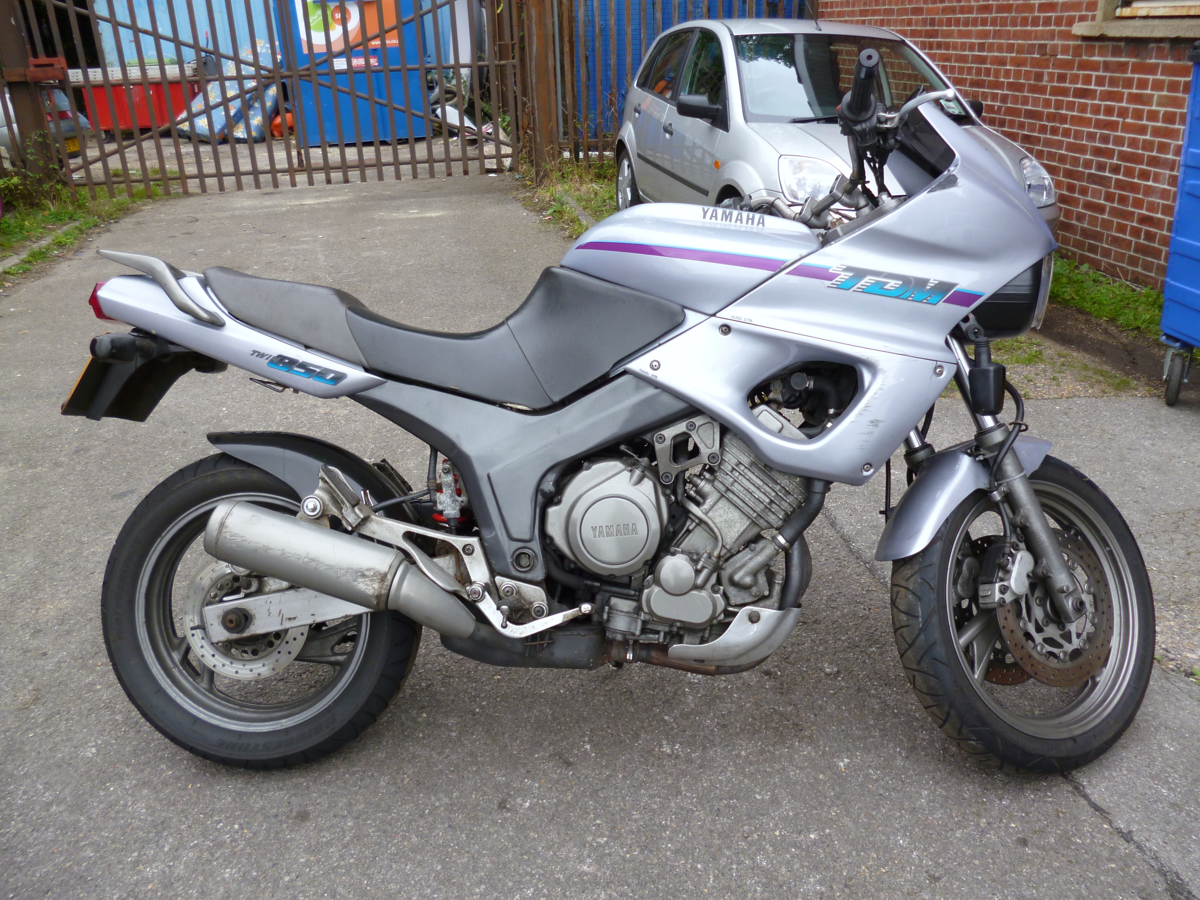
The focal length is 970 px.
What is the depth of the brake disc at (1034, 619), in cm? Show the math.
Endpoints: (1056, 530), (1056, 686)
Actual size ≈ 29.4 cm
Apparent size = 686 - 530 = 156 px
Distance from the camera = focal length · actual size / apparent size = 970 · 29.4 / 156 = 182.8 cm
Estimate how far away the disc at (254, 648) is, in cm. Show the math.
Endpoints: (193, 579), (282, 669)
Actual size ≈ 23.9 cm
Apparent size = √((282 - 193)² + (669 - 579)²) = 127 px
Distance from the camera = focal length · actual size / apparent size = 970 · 23.9 / 127 = 182.5 cm
